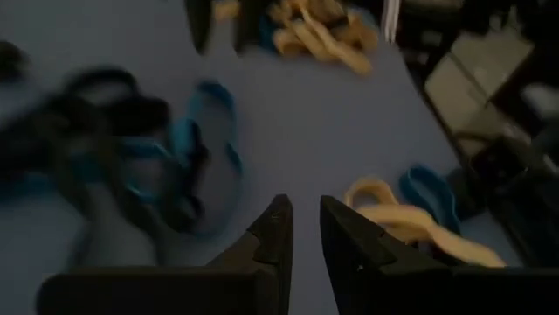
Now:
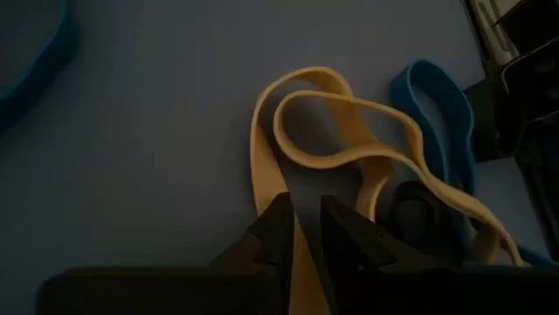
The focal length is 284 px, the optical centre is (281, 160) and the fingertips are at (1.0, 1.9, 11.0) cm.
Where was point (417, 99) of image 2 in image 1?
[415, 185]
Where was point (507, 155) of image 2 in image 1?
[482, 211]
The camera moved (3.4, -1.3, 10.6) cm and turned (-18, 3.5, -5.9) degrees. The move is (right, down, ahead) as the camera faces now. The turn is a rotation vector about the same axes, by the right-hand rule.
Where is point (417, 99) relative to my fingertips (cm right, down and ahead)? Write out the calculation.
Match in image 1: (415, 185)
Lens distortion: small, but there's too little parallax to triangulate reliably
Estimated depth ≈ 16.0 cm
Right of the camera = (x - centre x) * depth / focal length = (417 - 281) * 16.0 / 284 = 7.7 cm
Down from the camera = (y - centre y) * depth / focal length = (99 - 160) * 16.0 / 284 = -3.4 cm
Offset = (right, down, depth) - fingertips = (7.7, -3.4, 16.0) - (1.0, 1.9, 11.0) = (6.7, -5.3, 5.0) cm
Between the fingers? no
